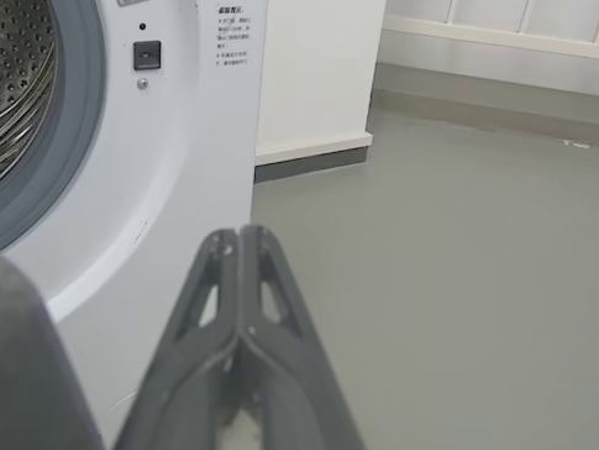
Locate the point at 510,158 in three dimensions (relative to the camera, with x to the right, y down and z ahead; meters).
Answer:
(0.512, -0.162, 1.512)

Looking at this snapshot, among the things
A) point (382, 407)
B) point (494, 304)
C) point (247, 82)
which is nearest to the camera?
point (247, 82)

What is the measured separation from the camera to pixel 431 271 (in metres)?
1.091

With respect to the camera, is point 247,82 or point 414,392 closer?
point 247,82

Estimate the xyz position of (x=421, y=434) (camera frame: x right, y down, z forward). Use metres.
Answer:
(0.153, 0.264, 0.785)

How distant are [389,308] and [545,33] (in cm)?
99.4

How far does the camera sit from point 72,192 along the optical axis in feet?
1.597

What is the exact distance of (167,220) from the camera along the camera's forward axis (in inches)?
20.81

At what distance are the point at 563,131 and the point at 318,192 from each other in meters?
0.752

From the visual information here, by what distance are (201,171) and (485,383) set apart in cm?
56.0

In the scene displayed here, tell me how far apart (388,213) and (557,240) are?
32.8 centimetres

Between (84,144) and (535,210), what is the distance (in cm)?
107.0

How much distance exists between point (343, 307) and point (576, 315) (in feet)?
1.246

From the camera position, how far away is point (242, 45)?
1.566 ft

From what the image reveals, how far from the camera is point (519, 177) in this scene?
143.4 cm

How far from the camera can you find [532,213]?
129.9 centimetres

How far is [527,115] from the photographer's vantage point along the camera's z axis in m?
1.695

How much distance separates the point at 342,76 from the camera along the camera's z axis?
130.7 centimetres

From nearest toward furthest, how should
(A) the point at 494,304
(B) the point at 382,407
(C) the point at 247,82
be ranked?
(C) the point at 247,82 → (B) the point at 382,407 → (A) the point at 494,304

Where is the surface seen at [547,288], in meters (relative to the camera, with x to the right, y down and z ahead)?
(0.426, 0.109, 1.079)

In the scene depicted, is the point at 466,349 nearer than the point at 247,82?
No

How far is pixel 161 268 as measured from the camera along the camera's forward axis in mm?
550
